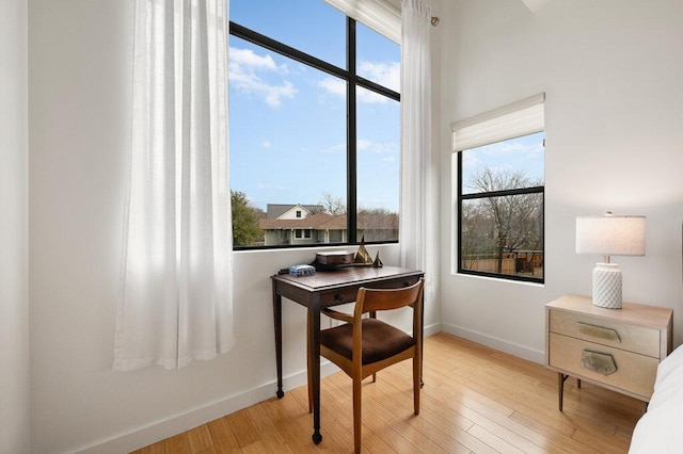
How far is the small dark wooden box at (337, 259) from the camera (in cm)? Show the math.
Edges: (315, 259), (354, 257)
True size ~ 27.4 cm
Apparent size = sqrt((354 - 315)**2 + (259 - 257)**2) = 39 px
Focal length ~ 290 px
Depth = focal length * true size / apparent size = 290 * 27.4 / 39 = 203.7 cm
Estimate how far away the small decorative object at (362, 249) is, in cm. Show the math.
Edges: (361, 237), (371, 264)
True size ~ 22.1 cm
Apparent size = sqrt((371 - 361)**2 + (264 - 237)**2) = 29 px
Depth = focal length * true size / apparent size = 290 * 22.1 / 29 = 221.0 cm
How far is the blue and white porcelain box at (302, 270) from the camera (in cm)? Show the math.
Edges: (288, 271), (315, 269)
True size ~ 17.5 cm
Apparent size = sqrt((315 - 288)**2 + (271 - 269)**2) = 27 px
Depth = focal length * true size / apparent size = 290 * 17.5 / 27 = 188.0 cm
